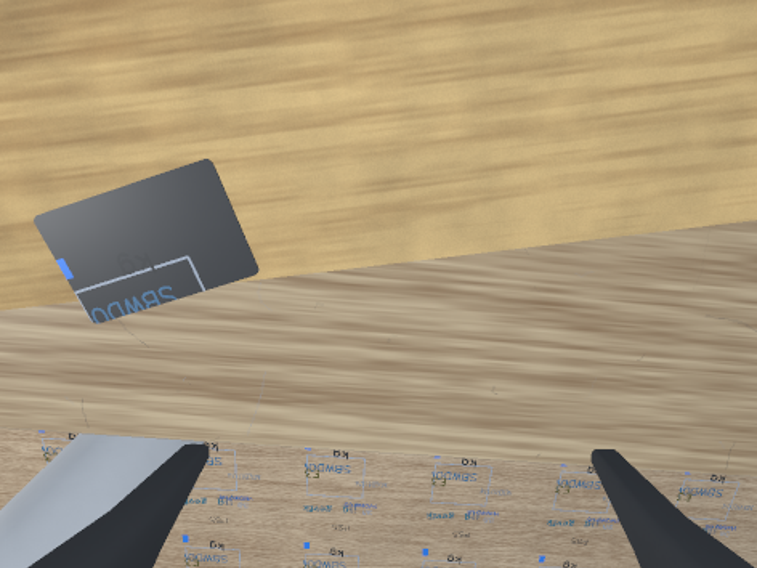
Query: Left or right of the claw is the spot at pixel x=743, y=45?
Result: right
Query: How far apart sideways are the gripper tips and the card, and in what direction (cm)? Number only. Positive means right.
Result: -11.4
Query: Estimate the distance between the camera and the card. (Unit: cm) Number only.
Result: 22.6
